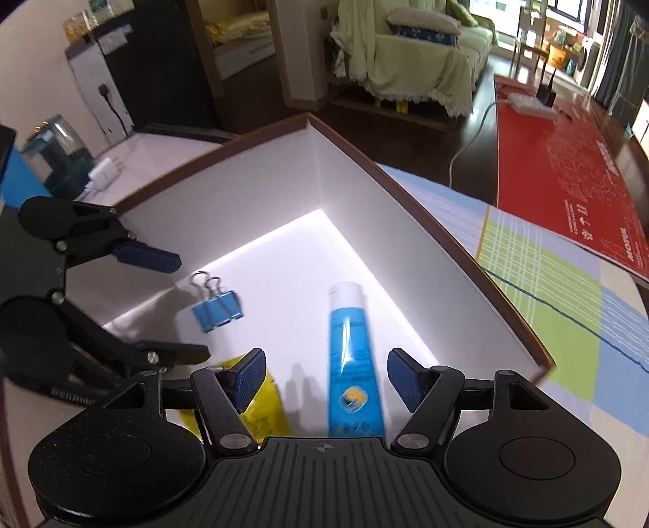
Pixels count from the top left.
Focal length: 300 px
Operator: How far away does pixel column 357, row 295 sit from the point where this was shot?
Robot: 0.238 m.
Operator: From the camera's viewpoint, is pixel column 288, row 316 closer in than pixel column 119, row 373? (Y/N)
Robot: N.
Operator: Could you work out the distance between pixel column 449, row 305 and pixel column 119, row 373?
Robot: 0.190 m.
Operator: Distance of pixel column 484, row 154 from camera < 2.4 m? (Y/N)
Robot: Y.
Operator: Which is the more distant of pixel column 112, row 174 and pixel column 449, row 305?
Robot: Pixel column 112, row 174.
